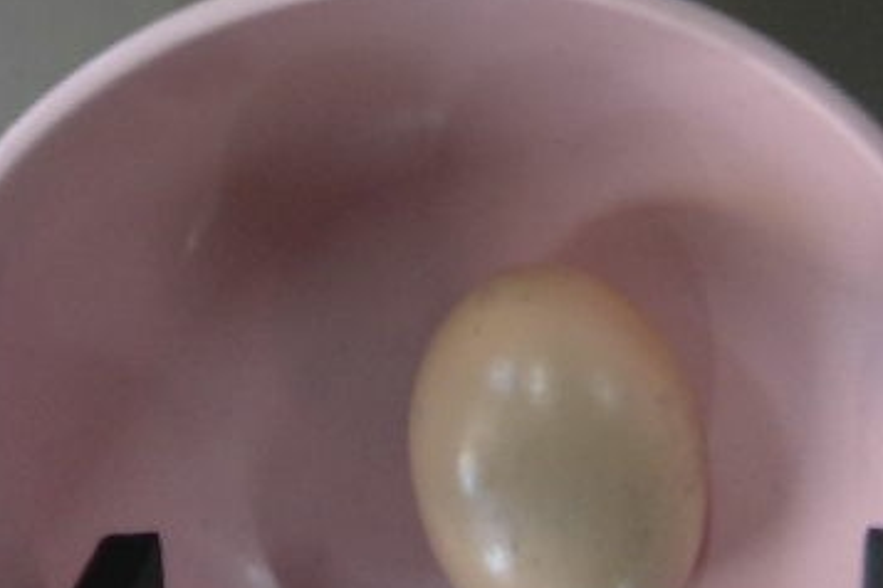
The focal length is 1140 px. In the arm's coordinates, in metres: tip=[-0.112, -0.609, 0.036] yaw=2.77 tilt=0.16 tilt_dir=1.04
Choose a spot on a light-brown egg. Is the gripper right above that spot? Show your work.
Light-brown egg: at (562, 460)
Where the gripper would land: (505, 557)
Gap right in the image ≈ 0.008 m
Gap up in the image ≈ 0.014 m
Image right, in the arm's axes = (cos(yaw), sin(yaw)) = (cos(2.77), sin(2.77)) = (-0.932, 0.363)
Image up, in the arm's axes = (-sin(yaw), cos(yaw)) = (-0.363, -0.932)
Move = gap right × image right + gap up × image up = 0.008 × (-0.932, 0.363) + 0.014 × (-0.363, -0.932) = (-0.013, -0.010) m
Target = tip + move = (-0.112, -0.609) + (-0.013, -0.010) = (-0.125, -0.619) m
Distance to move = √((-0.013)² + (-0.010)²) = 0.016 m
Lined up (within 0.02 m)? 0.016 < 0.02, so yes
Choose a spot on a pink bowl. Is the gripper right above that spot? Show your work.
Pink bowl: at (117, 166)
Where the gripper would land: (505, 557)
Gap right in the image ≈ -0.049 m
Gap up in the image ≈ 0.058 m
Image right, in the arm's axes = (cos(yaw), sin(yaw)) = (cos(2.77), sin(2.77)) = (-0.932, 0.363)
Image up, in the arm's axes = (-sin(yaw), cos(yaw)) = (-0.363, -0.932)
Move = gap right × image right + gap up × image up = -0.049 × (-0.932, 0.363) + 0.058 × (-0.363, -0.932) = (0.025, -0.072) m
Target = tip + move = (-0.112, -0.609) + (0.025, -0.072) = (-0.087, -0.681) m
Distance to move = √(0.025² + (-0.072)²) = 0.076 m
Lined up (within 0.02 m)? 0.076 ≥ 0.02, so no
